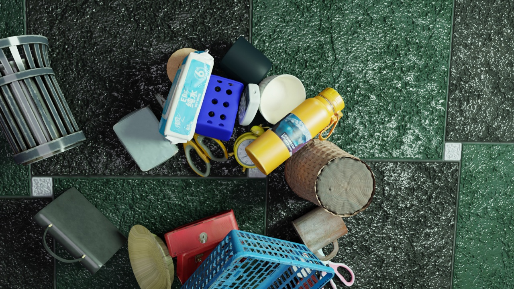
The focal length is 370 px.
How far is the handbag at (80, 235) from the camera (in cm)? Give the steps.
Opposite edges: (52, 201), (111, 257)
Actual span across the view ≈ 17.0 cm
Span in pixels = √((111 - 52)² + (257 - 201)²) = 81 px
Distance = focal length · actual span / span in pixels = 370 · 17.0 / 81 = 77.7 cm
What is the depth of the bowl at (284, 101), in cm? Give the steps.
Opposite edges: (275, 75), (275, 124)
Actual span across the view ≈ 11.1 cm
Span in pixels = 124 - 75 = 49 px
Distance = focal length · actual span / span in pixels = 370 · 11.1 / 49 = 83.8 cm
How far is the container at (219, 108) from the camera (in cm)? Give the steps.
Opposite edges: (227, 78), (211, 137)
Actual span across the view ≈ 13.4 cm
Span in pixels = √((227 - 211)² + (137 - 78)²) = 61 px
Distance = focal length · actual span / span in pixels = 370 · 13.4 / 61 = 81.3 cm
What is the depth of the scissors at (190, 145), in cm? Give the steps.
Opposite edges: (156, 94), (218, 162)
Actual span across the view ≈ 21.5 cm
Span in pixels = √((218 - 156)² + (162 - 94)²) = 92 px
Distance = focal length · actual span / span in pixels = 370 · 21.5 / 92 = 86.5 cm
